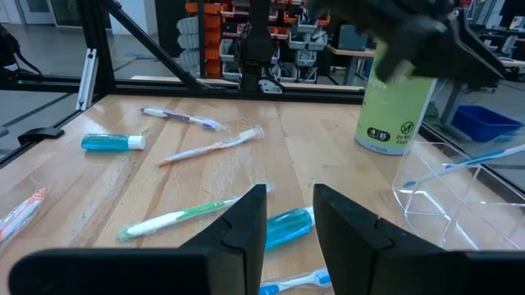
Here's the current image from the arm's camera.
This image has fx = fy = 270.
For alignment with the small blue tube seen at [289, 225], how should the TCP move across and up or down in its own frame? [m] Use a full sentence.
The gripper should go 0.016 meters to the right and 0.125 meters down.
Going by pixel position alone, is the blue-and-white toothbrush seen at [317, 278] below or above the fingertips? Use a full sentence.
In the photo, the blue-and-white toothbrush seen at [317, 278] is below the fingertips.
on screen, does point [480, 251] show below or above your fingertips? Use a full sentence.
Point [480, 251] appears below the fingertips in the image.
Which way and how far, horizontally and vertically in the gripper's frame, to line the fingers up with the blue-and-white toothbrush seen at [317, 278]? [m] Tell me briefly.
Move 0.039 meters to the right and 0.145 meters down.
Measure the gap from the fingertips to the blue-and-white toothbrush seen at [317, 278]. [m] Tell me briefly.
approx 0.177 meters
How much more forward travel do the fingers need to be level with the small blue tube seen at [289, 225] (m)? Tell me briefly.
0.148 meters or so.
